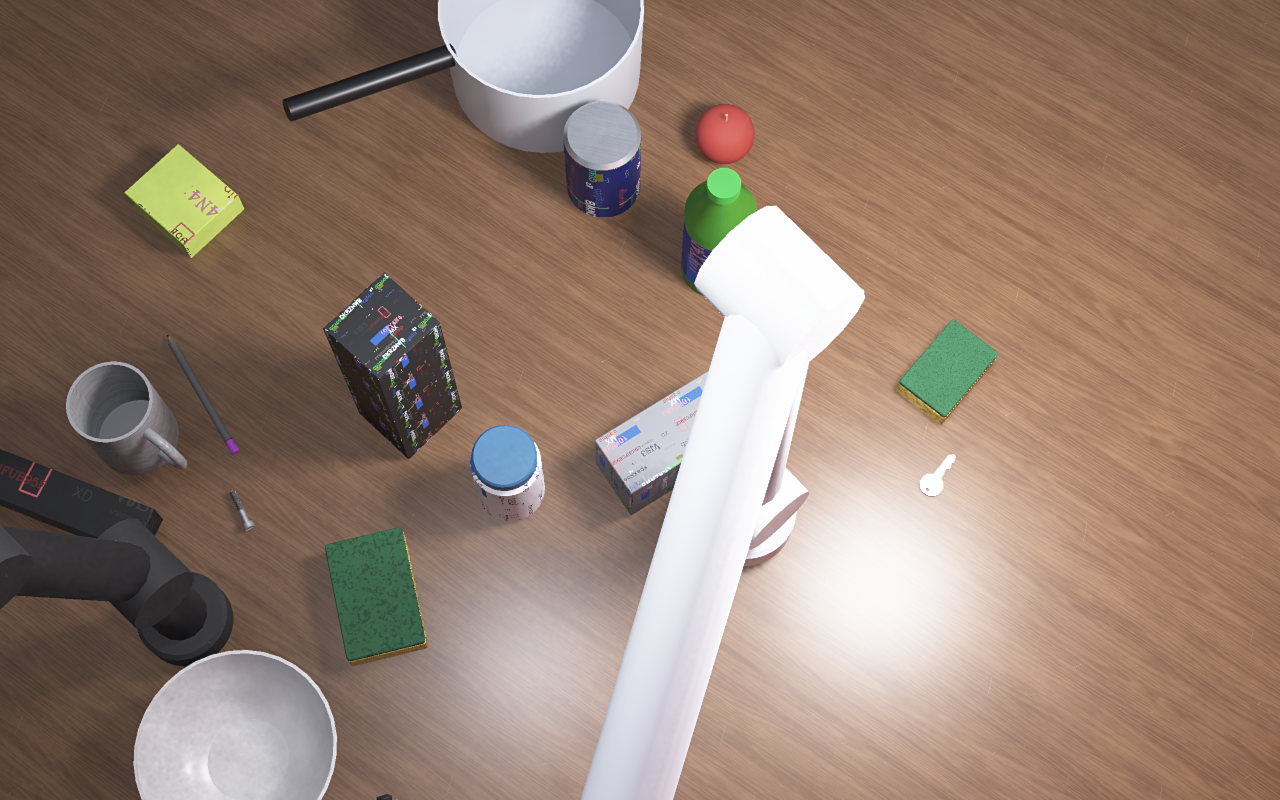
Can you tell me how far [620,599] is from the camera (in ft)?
5.247

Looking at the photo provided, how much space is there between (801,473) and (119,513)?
0.632m

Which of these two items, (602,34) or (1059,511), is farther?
(602,34)

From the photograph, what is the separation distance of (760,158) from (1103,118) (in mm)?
355

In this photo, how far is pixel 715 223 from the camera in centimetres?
157.3

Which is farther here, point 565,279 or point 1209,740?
point 565,279

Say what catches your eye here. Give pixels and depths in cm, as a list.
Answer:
- key (935, 478): 163.9 cm
- bowl (236, 733): 155.1 cm

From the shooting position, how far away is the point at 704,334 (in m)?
1.691

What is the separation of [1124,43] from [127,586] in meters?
1.135

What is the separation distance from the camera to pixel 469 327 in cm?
169.1

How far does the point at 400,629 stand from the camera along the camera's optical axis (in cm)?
156.0

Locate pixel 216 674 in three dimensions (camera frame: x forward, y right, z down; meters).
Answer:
(1.537, -0.375, 0.243)

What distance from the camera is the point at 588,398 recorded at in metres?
1.667

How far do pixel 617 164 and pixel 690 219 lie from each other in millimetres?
98

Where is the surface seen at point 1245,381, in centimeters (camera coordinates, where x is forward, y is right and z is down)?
(167.8, 58.5, -1.8)

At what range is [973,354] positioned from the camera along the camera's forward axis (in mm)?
1655

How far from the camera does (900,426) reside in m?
1.659

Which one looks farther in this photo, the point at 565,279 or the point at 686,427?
the point at 565,279
